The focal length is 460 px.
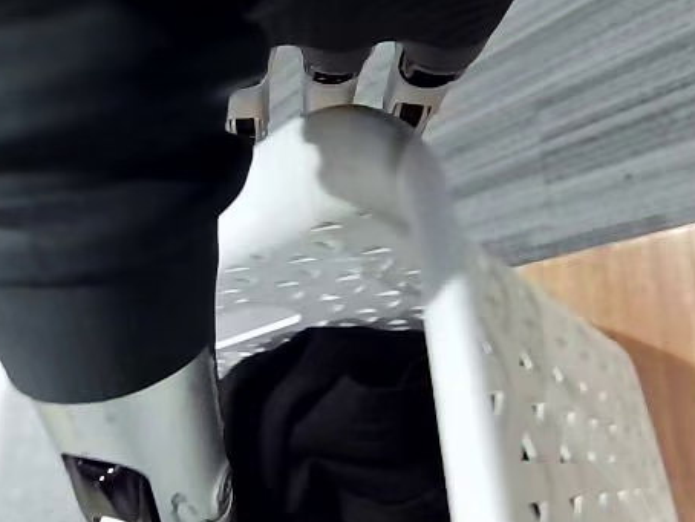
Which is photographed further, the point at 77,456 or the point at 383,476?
the point at 383,476

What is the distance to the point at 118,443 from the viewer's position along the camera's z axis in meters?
0.060

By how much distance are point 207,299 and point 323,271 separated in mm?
110

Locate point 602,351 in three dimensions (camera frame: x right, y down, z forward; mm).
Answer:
(109, 39, 214)

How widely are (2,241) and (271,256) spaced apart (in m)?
0.114

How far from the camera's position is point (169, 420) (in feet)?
0.209

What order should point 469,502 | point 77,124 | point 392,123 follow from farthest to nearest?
point 392,123 > point 469,502 > point 77,124

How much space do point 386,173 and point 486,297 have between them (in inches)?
1.60

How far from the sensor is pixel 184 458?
66mm

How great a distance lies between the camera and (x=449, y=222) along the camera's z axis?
11.7cm

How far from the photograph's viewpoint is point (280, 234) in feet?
0.485

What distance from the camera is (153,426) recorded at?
0.062m

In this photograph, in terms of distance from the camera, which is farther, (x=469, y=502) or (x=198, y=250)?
(x=469, y=502)

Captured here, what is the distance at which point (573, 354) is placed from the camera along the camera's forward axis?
172 millimetres

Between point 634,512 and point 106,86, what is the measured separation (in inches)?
8.23

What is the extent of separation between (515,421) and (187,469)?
74 millimetres

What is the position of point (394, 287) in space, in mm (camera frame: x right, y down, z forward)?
(18, 10, 187)

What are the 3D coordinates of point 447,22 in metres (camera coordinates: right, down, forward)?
(0.020, -0.048, 0.100)

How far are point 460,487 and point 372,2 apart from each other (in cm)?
9.0

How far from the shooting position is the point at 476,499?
0.091 meters

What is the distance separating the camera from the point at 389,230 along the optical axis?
5.72 inches

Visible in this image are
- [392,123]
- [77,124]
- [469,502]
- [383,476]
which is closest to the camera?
[77,124]

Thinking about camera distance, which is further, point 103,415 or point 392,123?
point 392,123
